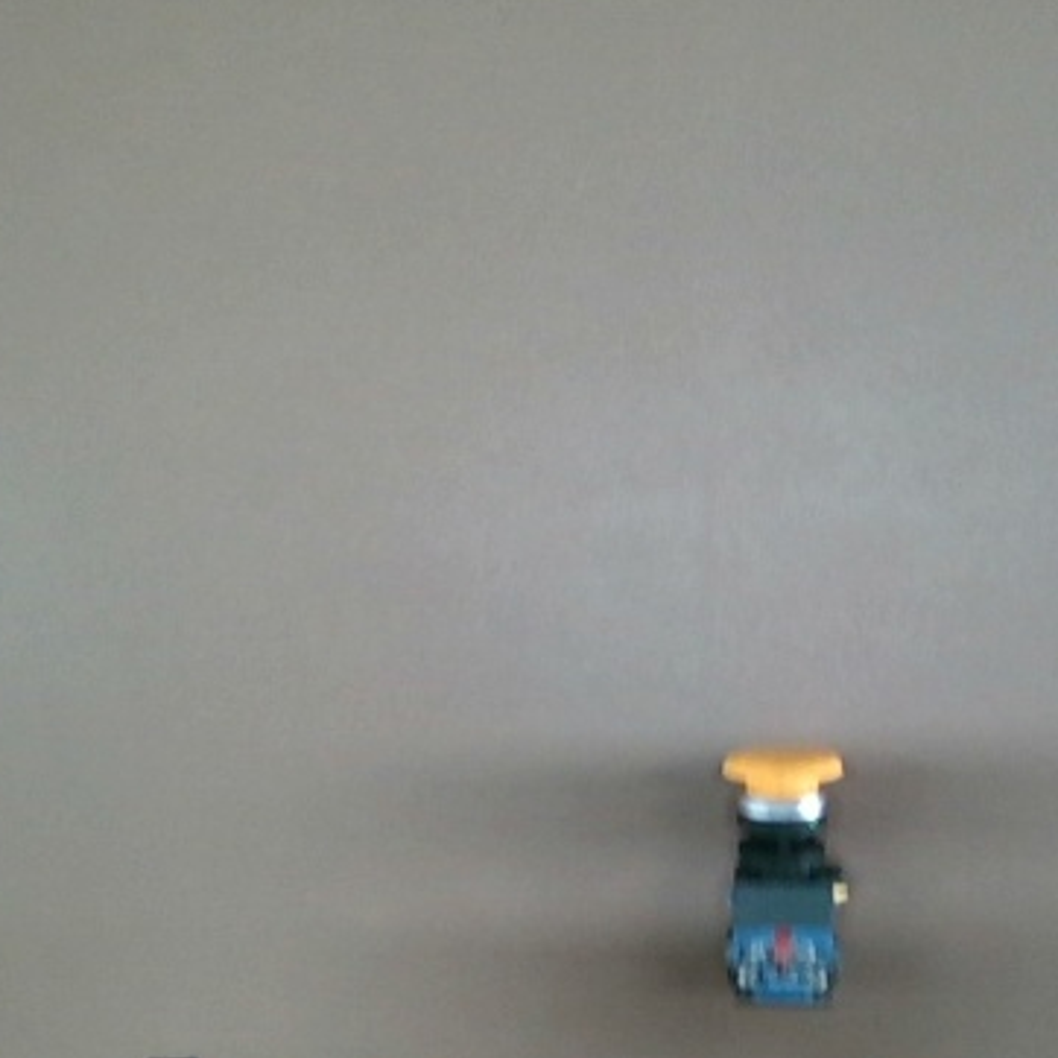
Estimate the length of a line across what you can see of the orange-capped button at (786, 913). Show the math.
Physical span ≈ 8.1 cm
Edges: (784, 749), (788, 1003)
Span in pixels = √((788 - 784)² + (1003 - 749)²) = 254 px
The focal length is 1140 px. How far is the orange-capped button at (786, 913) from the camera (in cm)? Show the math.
Distance = focal length · physical span / span in pixels = 1140 · 8.1 / 254 = 36.4 cm
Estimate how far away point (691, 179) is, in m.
0.378
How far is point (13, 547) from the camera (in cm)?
42.1
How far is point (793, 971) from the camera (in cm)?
35.8
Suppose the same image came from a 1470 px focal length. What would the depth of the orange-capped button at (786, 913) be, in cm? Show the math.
Distance = focal length · physical span / span in pixels = 1470 · 8.1 / 254 = 46.9 cm
